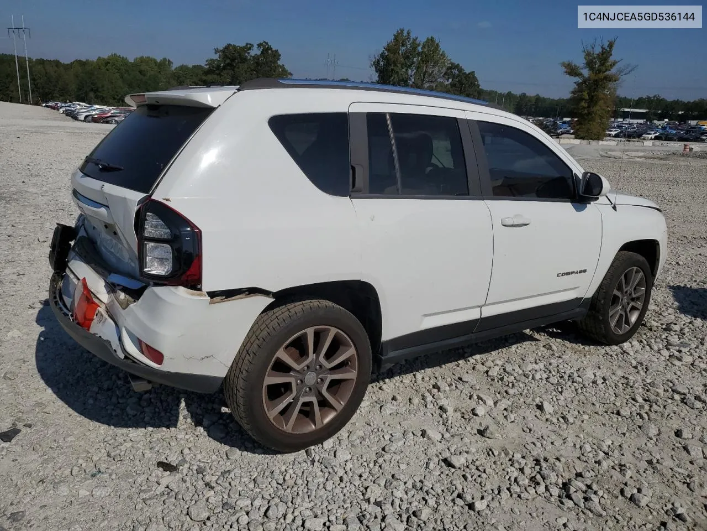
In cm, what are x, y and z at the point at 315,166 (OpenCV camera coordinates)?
(-21, -53, 317)

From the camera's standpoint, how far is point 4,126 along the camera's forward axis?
33406 millimetres

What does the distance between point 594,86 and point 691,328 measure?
4585 centimetres

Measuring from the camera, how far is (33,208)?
9117 mm

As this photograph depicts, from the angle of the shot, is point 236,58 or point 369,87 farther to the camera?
point 236,58

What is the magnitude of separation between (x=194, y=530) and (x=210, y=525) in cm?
7

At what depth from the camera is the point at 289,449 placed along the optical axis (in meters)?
3.26

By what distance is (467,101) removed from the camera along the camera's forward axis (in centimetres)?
402

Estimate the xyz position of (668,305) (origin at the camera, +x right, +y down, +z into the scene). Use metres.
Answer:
(3.30, 0.42, 6.18)

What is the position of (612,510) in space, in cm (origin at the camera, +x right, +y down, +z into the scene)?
(131, 124, 299)

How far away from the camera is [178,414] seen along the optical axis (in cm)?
369

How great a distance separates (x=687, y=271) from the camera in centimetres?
754

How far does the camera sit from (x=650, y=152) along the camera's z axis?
1449 inches

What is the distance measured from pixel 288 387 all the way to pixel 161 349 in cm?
76

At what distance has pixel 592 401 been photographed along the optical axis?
4102 millimetres

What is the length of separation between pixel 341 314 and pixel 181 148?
119 centimetres

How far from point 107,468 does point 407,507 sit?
5.21ft

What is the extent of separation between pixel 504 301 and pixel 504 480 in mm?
1271

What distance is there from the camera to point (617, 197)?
4.74 metres

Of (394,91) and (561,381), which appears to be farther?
(561,381)

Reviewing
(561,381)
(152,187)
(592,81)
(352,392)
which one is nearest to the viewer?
(152,187)

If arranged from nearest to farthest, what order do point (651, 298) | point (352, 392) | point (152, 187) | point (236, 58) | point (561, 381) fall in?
point (152, 187) → point (352, 392) → point (561, 381) → point (651, 298) → point (236, 58)

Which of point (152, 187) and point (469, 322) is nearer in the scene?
point (152, 187)
